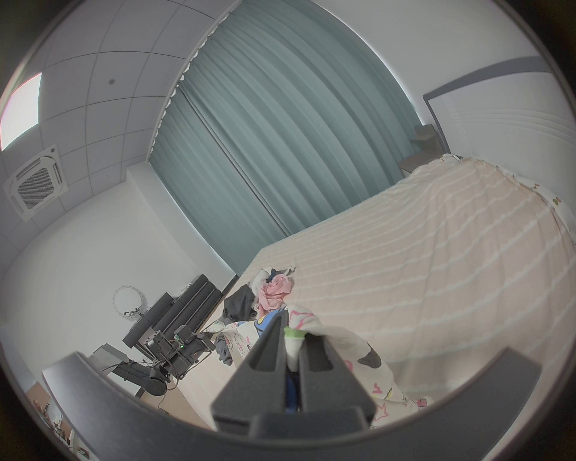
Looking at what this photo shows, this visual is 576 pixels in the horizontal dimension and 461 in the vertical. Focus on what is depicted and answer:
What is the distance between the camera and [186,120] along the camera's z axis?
5.000ft

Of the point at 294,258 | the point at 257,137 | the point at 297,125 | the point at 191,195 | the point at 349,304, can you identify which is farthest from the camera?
the point at 191,195

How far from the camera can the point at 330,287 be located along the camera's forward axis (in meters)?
0.615

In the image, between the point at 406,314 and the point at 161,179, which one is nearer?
the point at 406,314

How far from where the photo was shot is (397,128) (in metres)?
1.004

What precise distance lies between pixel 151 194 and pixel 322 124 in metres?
2.829

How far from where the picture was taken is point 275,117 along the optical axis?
1.241m

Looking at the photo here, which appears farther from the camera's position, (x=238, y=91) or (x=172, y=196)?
(x=172, y=196)

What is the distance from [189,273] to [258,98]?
111.98 inches

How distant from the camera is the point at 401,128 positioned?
986 millimetres

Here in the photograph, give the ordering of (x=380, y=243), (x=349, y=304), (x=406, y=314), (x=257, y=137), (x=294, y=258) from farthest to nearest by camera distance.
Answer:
(x=257, y=137) > (x=294, y=258) > (x=380, y=243) > (x=349, y=304) > (x=406, y=314)

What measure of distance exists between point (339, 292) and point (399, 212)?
1.613ft

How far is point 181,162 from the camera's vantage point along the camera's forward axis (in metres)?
1.906

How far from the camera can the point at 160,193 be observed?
2.246 meters

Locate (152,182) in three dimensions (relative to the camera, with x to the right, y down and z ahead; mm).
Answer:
(-2427, -867, 2171)

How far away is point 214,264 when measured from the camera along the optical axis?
8.538ft

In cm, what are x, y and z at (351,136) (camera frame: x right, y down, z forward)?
(53.9, -79.2, 112.3)

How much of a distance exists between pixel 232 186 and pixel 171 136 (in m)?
1.342

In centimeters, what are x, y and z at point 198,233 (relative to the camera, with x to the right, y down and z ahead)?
(-161.5, 5.1, 258.6)

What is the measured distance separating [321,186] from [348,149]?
42.5 cm

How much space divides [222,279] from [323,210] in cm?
216.5

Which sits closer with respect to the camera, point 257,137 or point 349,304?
point 349,304

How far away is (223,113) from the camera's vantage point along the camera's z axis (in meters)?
1.358
